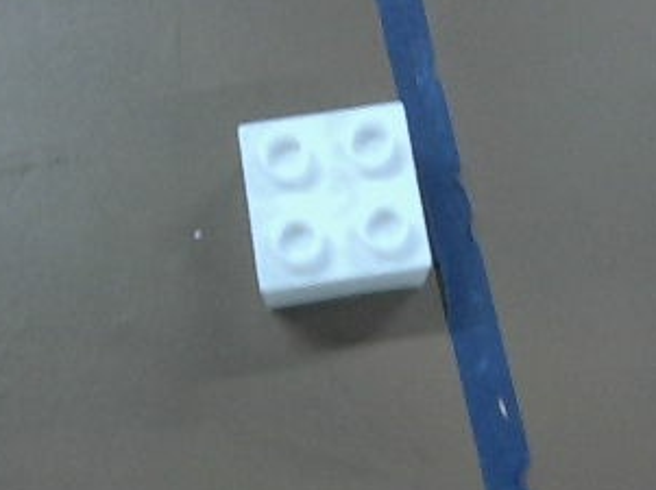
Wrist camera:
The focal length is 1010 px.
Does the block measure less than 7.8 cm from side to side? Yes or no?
Yes.
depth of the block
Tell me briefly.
Along the camera's viewing axis, the block is 18.6 cm out.
